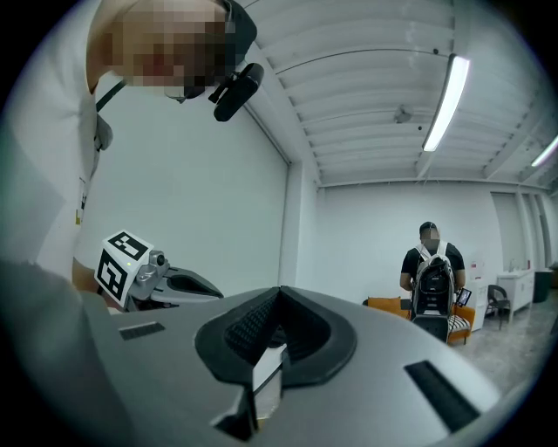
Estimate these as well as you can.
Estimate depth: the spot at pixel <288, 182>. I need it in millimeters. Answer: 1792
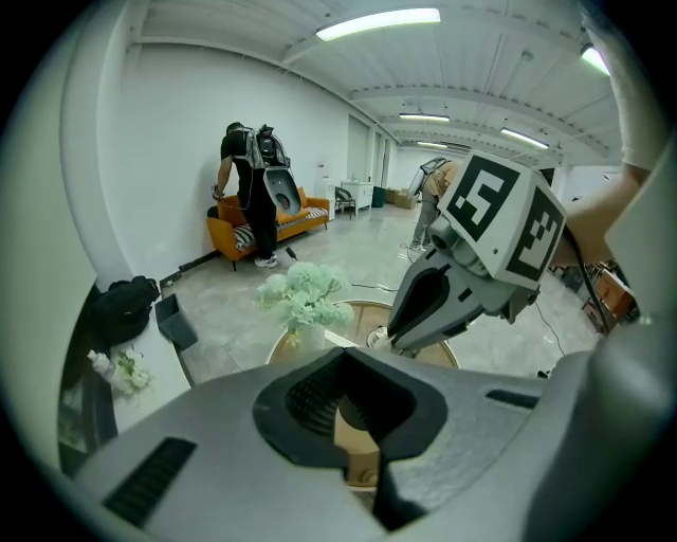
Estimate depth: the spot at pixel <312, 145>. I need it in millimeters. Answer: 2608
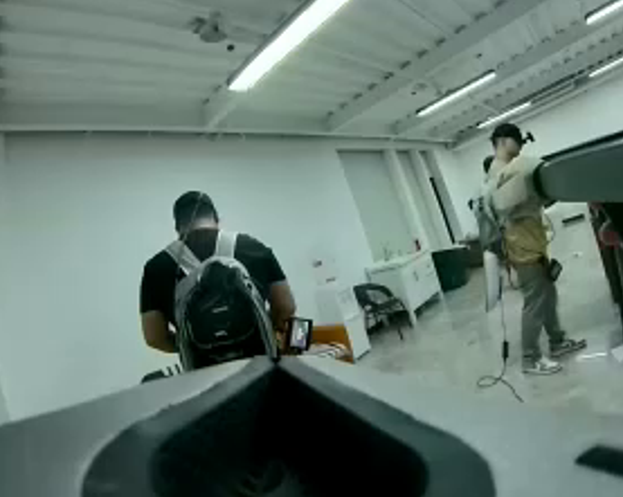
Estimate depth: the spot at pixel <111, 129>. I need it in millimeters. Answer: 2485
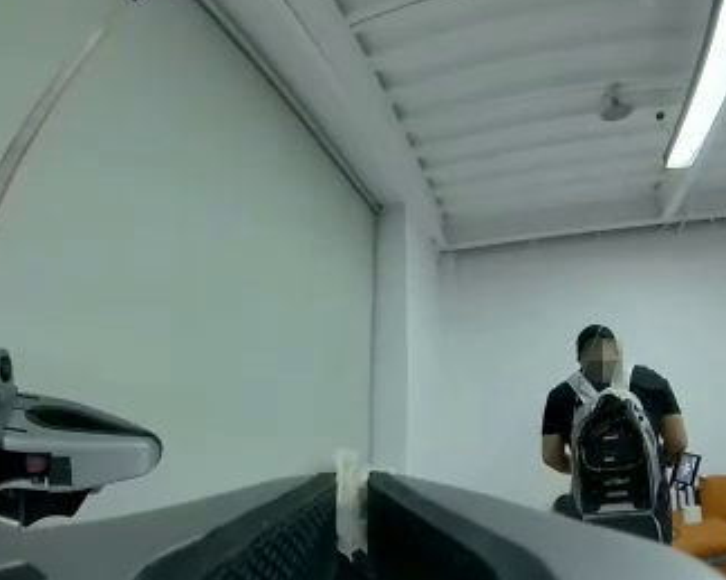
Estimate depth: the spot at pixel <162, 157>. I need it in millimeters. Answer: 846
